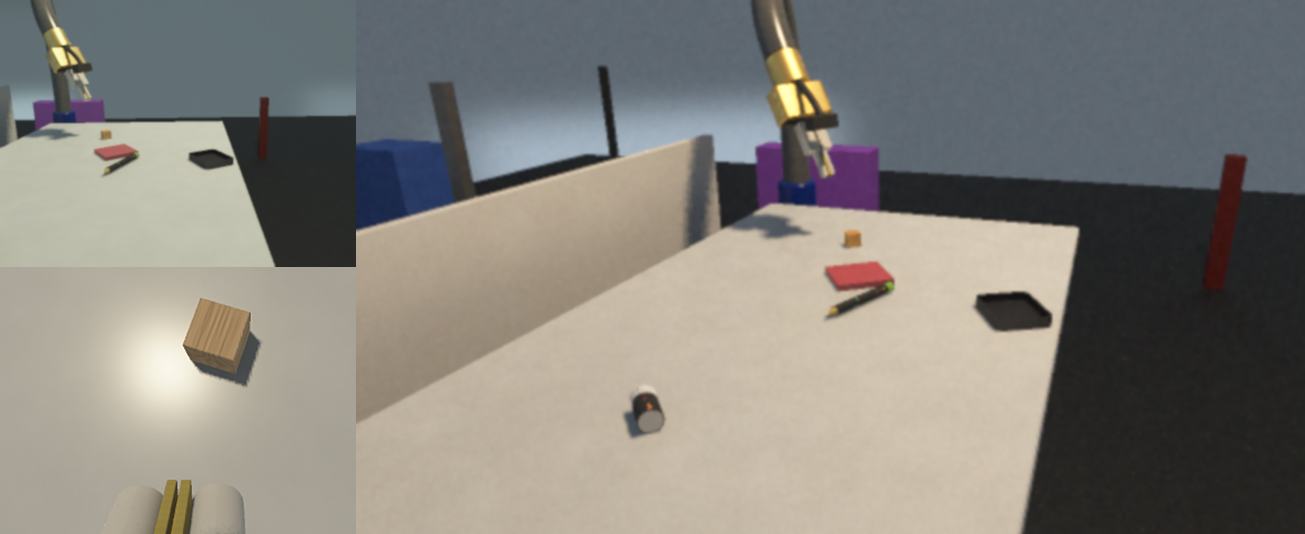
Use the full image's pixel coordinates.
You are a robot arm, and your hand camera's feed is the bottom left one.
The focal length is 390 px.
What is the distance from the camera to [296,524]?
6.96 inches

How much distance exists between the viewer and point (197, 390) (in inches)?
7.73

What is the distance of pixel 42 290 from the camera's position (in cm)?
22.1

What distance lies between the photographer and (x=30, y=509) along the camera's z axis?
0.20m

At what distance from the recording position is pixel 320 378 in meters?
0.19

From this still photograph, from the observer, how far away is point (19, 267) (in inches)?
8.92
